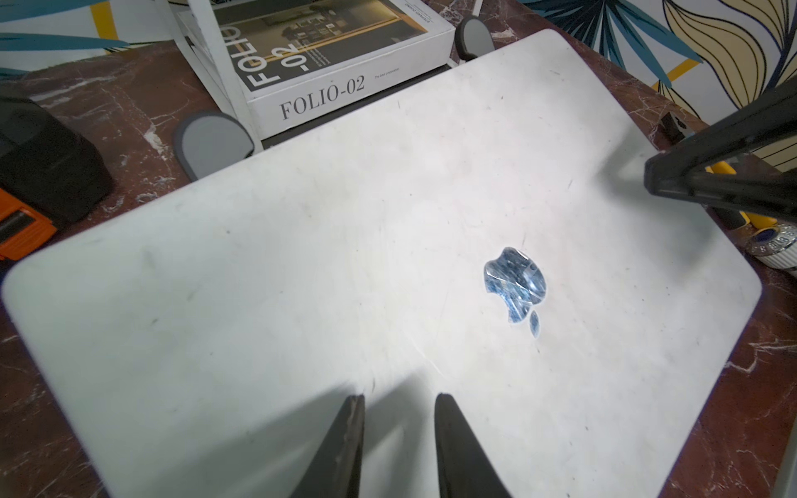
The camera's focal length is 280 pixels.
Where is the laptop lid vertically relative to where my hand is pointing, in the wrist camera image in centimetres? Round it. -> 3 cm up
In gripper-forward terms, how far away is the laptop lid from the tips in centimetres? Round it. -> 4 cm
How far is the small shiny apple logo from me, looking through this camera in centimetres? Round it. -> 14 cm
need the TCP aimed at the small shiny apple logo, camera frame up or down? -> Up
